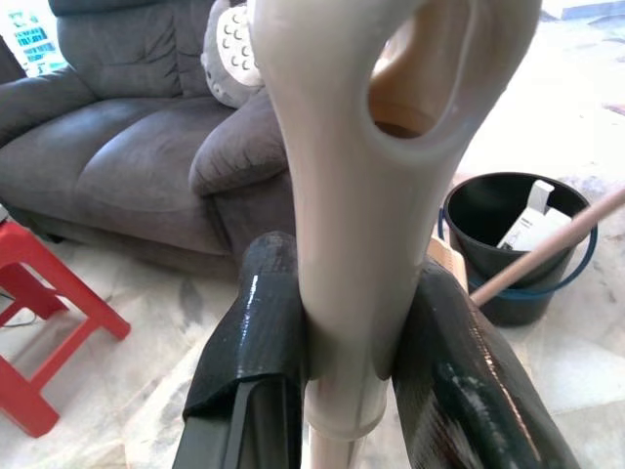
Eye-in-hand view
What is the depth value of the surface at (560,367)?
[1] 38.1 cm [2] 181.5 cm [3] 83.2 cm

3

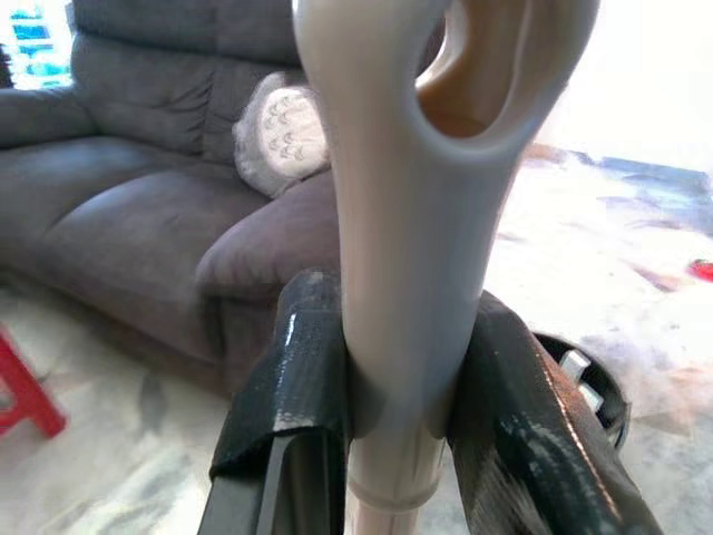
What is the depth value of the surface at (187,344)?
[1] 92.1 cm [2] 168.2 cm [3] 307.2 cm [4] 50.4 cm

1

